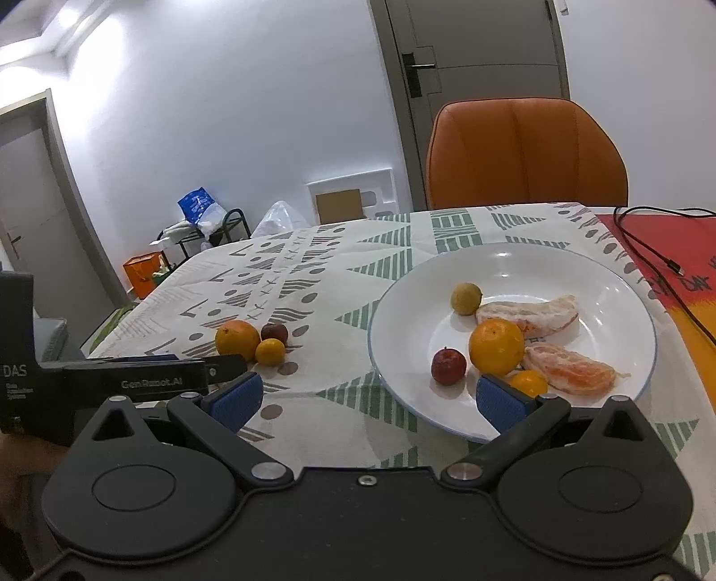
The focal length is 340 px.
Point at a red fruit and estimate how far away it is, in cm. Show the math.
Pixel: (448, 368)
Edges: (445, 385), (452, 349)
Apparent size = sqrt((452 - 445)^2 + (385 - 349)^2) = 37 px
Real size ≈ 2.4 cm
Depth = focal length * real size / apparent size = 340 * 2.4 / 37 = 22.1 cm
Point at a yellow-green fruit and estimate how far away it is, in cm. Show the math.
Pixel: (466, 297)
Edges: (466, 283), (466, 315)
Apparent size = 315 - 283 = 32 px
Real size ≈ 2.6 cm
Depth = focal length * real size / apparent size = 340 * 2.6 / 32 = 27.6 cm
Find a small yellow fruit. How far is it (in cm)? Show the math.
Pixel: (269, 351)
Edges: (270, 338), (270, 366)
Apparent size = 366 - 338 = 28 px
Real size ≈ 2.4 cm
Depth = focal length * real size / apparent size = 340 * 2.4 / 28 = 29.1 cm
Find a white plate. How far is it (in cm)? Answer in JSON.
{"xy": [414, 321], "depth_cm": 26.2}
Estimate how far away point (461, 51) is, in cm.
122.1
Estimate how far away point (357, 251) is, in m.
0.422
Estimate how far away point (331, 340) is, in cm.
29.0
